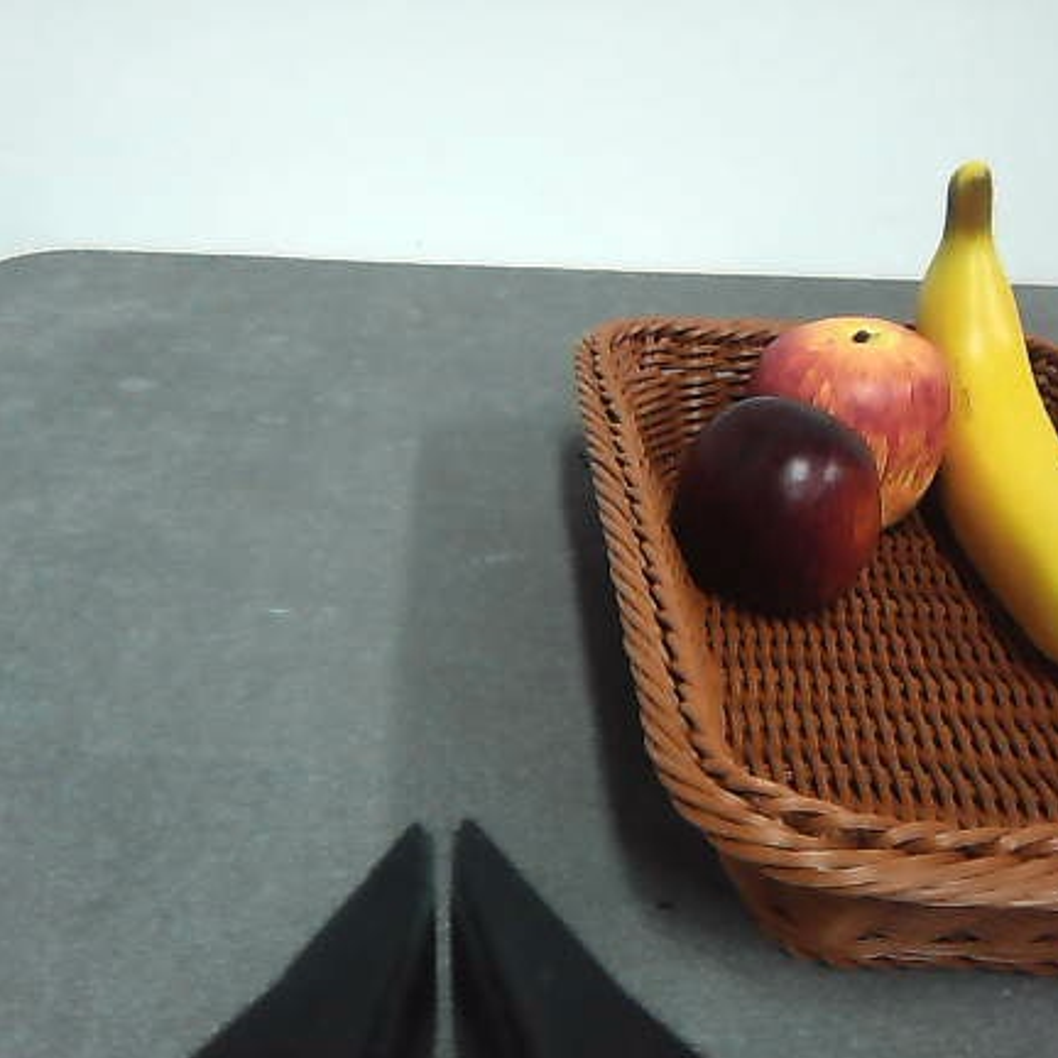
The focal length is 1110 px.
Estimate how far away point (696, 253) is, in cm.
68.9
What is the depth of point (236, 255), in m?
0.693
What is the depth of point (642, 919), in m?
0.263
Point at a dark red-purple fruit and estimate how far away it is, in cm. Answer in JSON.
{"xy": [782, 500], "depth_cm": 32.7}
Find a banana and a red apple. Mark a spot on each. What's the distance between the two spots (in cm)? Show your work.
Banana: pixel (1029, 466), depth ~ 36.1 cm
Red apple: pixel (860, 397), depth ~ 36.3 cm
Difference across the image ~ 5.8 cm
Depth difference = 36.3 - 36.1 = 0.2 cm
Distance = sqrt(difference across the image**2 + depth difference**2) = sqrt(5.8**2 + 0.2**2) = 5.8 cm
